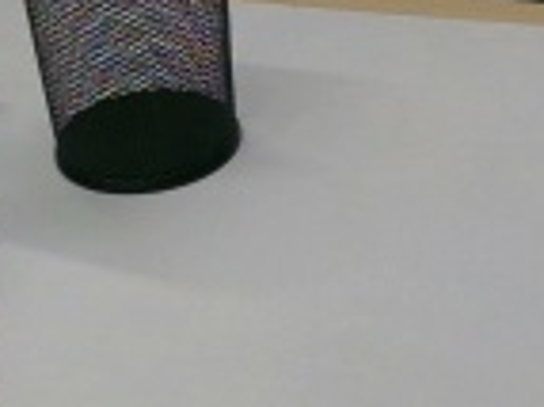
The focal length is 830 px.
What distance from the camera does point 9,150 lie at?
0.378 metres

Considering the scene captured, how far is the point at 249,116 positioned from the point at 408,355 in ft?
0.556

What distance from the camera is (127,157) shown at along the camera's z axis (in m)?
0.333

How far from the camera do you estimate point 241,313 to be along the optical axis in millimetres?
276

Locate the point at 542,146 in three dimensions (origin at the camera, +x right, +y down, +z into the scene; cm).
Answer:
(11.4, -2.4, 34.9)

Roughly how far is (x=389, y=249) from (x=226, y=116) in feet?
0.311

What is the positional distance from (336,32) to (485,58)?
0.284 feet

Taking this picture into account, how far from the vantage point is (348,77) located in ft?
1.364

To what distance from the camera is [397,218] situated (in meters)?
0.313

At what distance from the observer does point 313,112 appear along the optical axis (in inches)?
15.28

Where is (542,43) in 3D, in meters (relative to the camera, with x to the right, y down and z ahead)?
(0.142, -0.084, 0.434)

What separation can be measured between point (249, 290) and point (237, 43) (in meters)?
0.214

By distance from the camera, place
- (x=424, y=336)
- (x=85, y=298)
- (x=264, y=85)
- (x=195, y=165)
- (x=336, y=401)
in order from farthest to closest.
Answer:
(x=264, y=85)
(x=195, y=165)
(x=85, y=298)
(x=424, y=336)
(x=336, y=401)

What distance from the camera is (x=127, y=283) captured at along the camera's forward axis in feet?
0.960

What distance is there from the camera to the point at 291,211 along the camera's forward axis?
1.059 feet

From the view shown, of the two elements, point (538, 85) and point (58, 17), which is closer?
point (58, 17)

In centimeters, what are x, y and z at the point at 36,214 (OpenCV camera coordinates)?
(-9.5, 0.5, 33.3)

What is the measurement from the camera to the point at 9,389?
25.3 cm

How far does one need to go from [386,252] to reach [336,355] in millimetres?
55

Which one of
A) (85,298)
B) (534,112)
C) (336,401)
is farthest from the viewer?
(534,112)

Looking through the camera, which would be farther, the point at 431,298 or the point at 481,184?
the point at 481,184

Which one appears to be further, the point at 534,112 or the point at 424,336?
the point at 534,112
